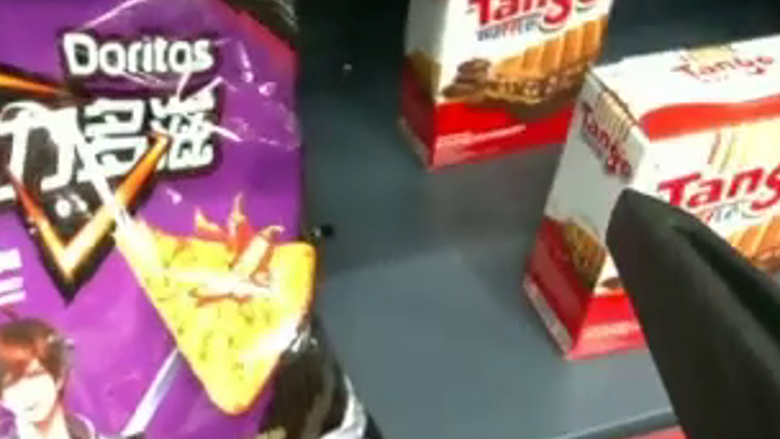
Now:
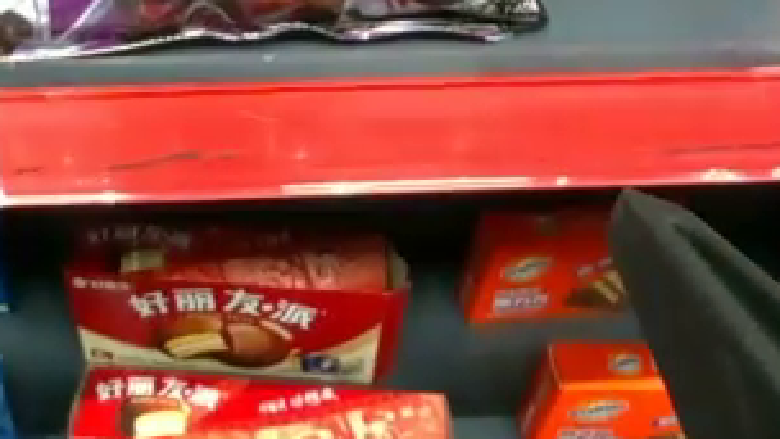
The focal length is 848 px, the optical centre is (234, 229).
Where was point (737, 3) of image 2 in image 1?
[540, 388]
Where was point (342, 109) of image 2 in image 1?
out of view
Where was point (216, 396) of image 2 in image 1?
out of view
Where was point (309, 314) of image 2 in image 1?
out of view
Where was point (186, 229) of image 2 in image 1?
out of view
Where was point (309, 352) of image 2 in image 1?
out of view
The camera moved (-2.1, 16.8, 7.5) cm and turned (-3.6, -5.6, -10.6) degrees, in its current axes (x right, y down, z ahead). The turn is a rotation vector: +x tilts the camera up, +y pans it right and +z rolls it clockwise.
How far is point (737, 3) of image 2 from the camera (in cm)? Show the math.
In image 1: (540, 388)
Lens distortion: small
Corrected for the turn = (540, 388) rotated by (3.6, 5.6, 10.6) degrees = (601, 401)
Disparity in y = 401 - 3 = 398 px
Pixels from centre = 401 - 229 = 172 px
Depth = (focal length * move down - pixels from centre * move ahead) / disparity = (848 * 16.8 - 172 * 7.5) / 398 = (14246.4 - 1290) / 398 = 12956.4 / 398 = 32.6 cm
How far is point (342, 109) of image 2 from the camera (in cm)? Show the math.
In image 1: out of view, so can't triangulate
Estimated depth ~ 29.5 cm
